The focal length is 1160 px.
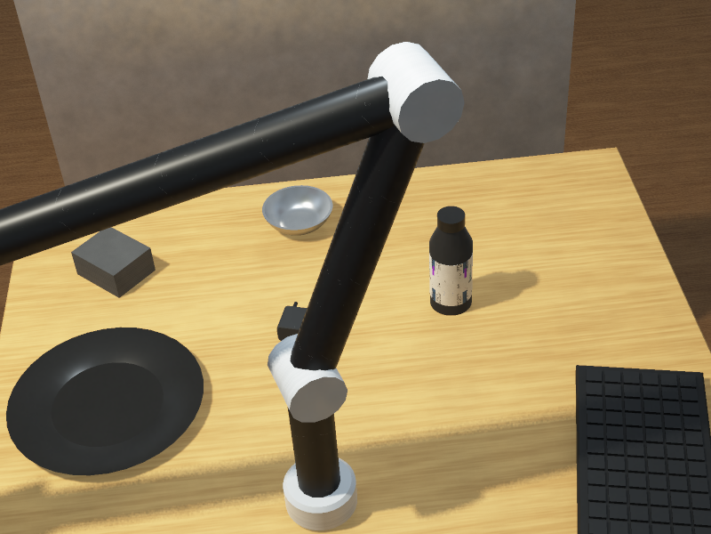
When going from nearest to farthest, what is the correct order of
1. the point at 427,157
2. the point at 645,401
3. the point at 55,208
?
the point at 55,208, the point at 645,401, the point at 427,157

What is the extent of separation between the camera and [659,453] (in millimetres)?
1127

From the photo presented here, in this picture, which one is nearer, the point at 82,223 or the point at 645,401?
the point at 82,223

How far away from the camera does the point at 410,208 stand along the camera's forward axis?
57.26 inches

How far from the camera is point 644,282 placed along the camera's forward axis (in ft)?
4.370

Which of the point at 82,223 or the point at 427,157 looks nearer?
the point at 82,223

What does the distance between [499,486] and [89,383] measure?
0.454 m

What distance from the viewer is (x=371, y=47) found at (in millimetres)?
1721

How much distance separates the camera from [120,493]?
1.147 metres

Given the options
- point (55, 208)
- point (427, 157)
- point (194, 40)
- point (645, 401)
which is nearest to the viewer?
point (55, 208)

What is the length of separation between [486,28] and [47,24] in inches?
24.95

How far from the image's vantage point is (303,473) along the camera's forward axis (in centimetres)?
107.0

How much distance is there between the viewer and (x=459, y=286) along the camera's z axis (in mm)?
1280

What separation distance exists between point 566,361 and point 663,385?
0.106 m

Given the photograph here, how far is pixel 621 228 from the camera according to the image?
1405 millimetres

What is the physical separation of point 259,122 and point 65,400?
0.510m

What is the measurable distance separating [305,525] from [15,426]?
1.086ft

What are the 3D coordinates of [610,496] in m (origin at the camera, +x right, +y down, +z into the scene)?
(0.239, 0.215, 1.093)

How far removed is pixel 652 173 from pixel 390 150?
2132 mm

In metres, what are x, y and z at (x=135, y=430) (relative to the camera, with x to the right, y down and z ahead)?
(-0.227, 0.169, 1.202)

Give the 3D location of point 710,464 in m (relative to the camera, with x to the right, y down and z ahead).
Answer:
(0.342, 0.189, 1.118)

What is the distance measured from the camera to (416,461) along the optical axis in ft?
3.796

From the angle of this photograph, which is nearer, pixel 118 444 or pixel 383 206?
pixel 383 206
